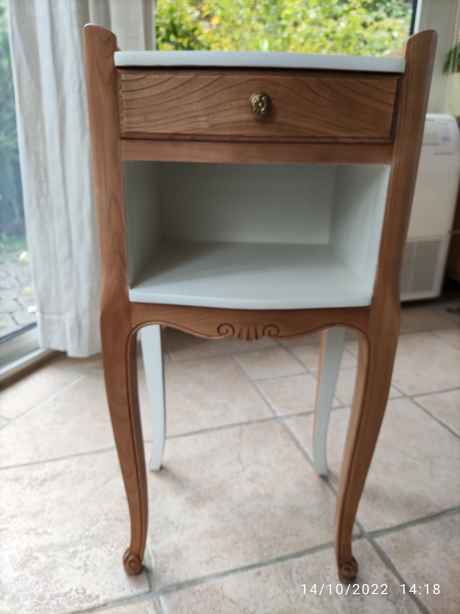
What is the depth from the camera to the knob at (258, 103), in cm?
42.4
